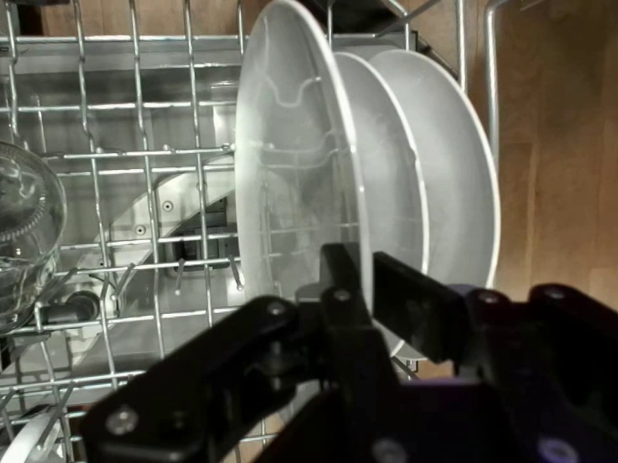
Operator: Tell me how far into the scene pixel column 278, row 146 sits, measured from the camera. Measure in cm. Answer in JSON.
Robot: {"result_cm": 22.9}
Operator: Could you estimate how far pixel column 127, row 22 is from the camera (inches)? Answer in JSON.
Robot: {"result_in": 33.6}
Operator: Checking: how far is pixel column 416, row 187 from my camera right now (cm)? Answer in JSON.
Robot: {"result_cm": 22.4}
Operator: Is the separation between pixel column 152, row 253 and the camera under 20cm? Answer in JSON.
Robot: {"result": false}
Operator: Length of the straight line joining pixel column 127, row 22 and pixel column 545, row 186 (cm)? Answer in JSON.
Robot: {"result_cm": 95.2}
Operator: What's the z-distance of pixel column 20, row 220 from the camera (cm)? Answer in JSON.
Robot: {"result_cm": 22.4}
